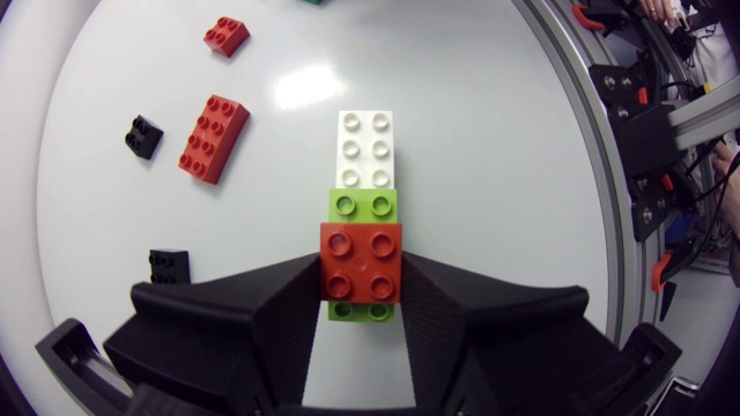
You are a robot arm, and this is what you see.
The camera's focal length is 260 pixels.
The black brick near 168,265 sits 6.2 in from the camera.
The estimated depth of the red brick near 362,257 from the camera is 3.9 in.
The camera sees the lime-green brick near 367,206 at a depth of 4.8 in.
The white brick near 365,147 appears at a camera distance of 5.8 in.
Seen from the camera, point 534,218 lies at a depth of 6.6 in.
Of the two, point 391,356 and point 256,403, the farther is point 391,356.
